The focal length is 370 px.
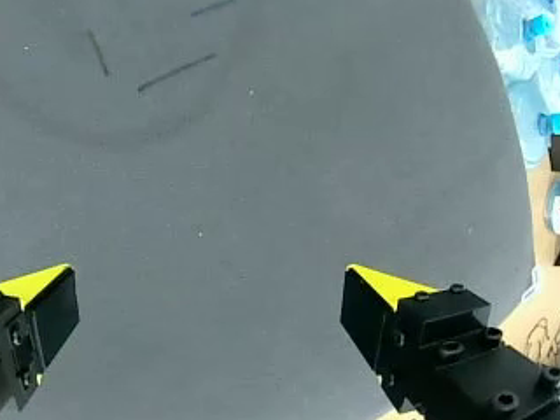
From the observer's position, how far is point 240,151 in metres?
0.247

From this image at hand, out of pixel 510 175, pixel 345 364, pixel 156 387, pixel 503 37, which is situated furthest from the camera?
pixel 503 37

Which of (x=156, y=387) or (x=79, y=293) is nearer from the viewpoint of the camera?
(x=79, y=293)

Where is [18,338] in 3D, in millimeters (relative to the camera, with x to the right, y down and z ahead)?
(-58, 33, 66)

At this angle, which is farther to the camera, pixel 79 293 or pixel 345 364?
pixel 345 364

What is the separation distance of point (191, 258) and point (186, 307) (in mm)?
38

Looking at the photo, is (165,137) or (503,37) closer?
(165,137)

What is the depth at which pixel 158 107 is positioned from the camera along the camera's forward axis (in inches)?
8.93

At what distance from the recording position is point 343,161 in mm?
270

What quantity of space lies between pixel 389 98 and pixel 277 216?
0.414 feet

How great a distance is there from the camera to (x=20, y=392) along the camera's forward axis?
0.064 metres

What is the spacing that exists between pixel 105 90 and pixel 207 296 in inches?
6.28

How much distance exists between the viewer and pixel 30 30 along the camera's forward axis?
19.0 cm

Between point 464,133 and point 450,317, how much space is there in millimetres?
274

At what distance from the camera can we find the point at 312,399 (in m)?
0.300

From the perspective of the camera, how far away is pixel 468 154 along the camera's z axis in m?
0.306

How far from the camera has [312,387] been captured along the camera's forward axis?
29.8 cm

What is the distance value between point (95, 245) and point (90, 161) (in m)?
0.058

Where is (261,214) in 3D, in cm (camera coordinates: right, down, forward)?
(-1.3, 0.3, 25.8)

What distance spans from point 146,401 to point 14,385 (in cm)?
23.2

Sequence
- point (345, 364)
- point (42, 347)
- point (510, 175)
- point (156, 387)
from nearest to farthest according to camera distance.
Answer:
1. point (42, 347)
2. point (156, 387)
3. point (345, 364)
4. point (510, 175)

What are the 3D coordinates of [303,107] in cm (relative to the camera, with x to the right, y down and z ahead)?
(1.8, -7.2, 25.5)

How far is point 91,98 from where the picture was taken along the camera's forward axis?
0.699 ft
